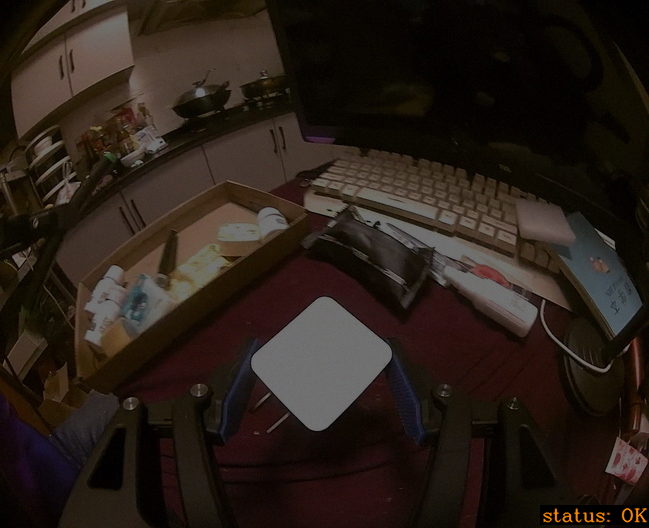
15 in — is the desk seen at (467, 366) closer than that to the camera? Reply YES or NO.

YES.

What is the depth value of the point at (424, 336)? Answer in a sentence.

The camera sees the point at (424, 336) at a depth of 7.4 in.

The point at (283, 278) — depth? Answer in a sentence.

By my estimate, the point at (283, 278) is 10.0 in from the camera.

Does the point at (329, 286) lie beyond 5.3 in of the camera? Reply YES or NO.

YES.

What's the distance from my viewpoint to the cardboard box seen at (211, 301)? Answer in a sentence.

The camera depth at the cardboard box seen at (211, 301) is 8.8 in.

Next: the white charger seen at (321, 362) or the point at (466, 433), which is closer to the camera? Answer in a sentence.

Of the white charger seen at (321, 362) and the point at (466, 433), the one in front from the camera's view is the point at (466, 433).

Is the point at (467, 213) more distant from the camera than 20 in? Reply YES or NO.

NO.

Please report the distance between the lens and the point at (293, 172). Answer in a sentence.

The estimated depth of the point at (293, 172) from the camera is 50.7 in.

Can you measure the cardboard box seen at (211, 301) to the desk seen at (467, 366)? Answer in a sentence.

The distance separating the cardboard box seen at (211, 301) and the desk seen at (467, 366) is roughly 9.1 in.

